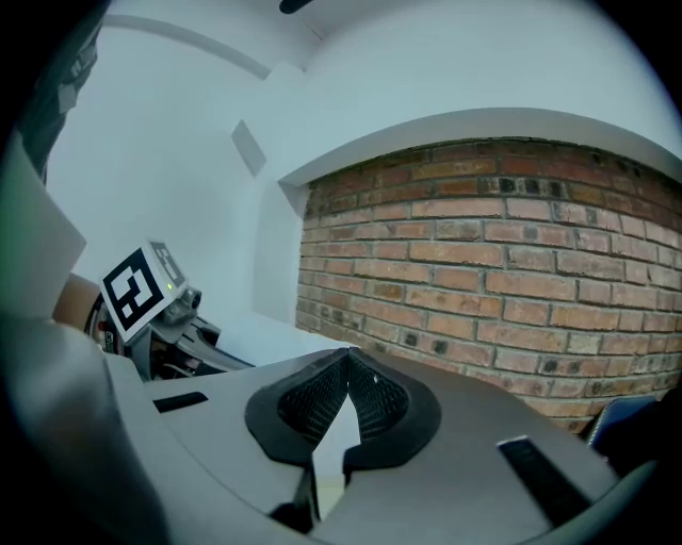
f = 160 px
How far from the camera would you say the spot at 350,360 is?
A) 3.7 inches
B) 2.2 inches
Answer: A
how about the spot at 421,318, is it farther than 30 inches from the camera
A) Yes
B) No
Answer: B
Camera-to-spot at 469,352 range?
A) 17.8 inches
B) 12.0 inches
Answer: B
